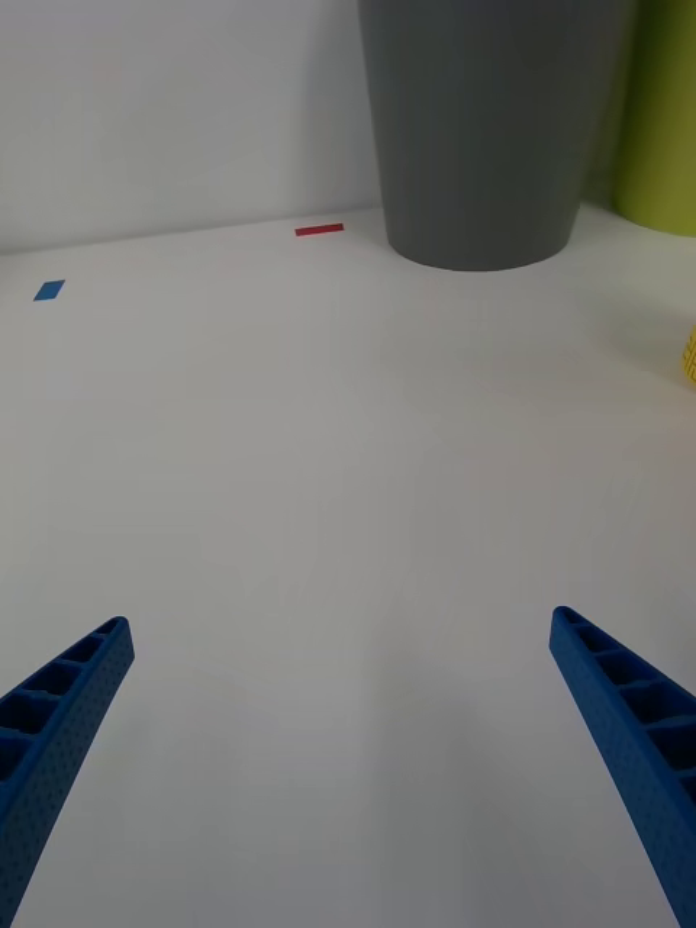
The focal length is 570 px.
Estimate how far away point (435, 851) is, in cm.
15.4
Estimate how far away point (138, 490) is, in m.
0.28
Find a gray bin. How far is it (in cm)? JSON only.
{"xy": [477, 134], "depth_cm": 37.3}
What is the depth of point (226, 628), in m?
0.21
